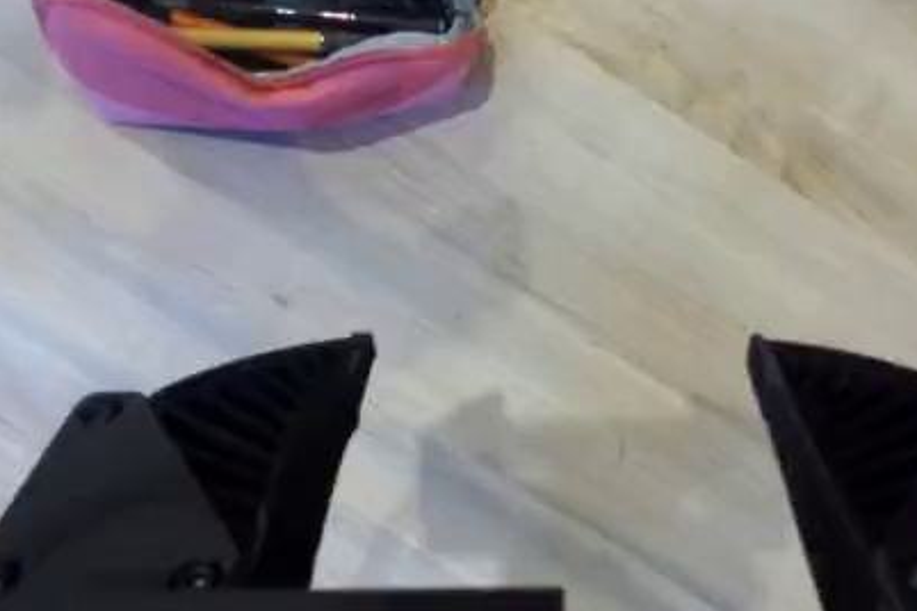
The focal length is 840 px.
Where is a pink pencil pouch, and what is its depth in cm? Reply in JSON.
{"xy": [160, 83], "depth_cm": 40.8}
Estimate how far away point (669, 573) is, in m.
0.452
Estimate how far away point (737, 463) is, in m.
0.462
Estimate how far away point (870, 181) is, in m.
0.490
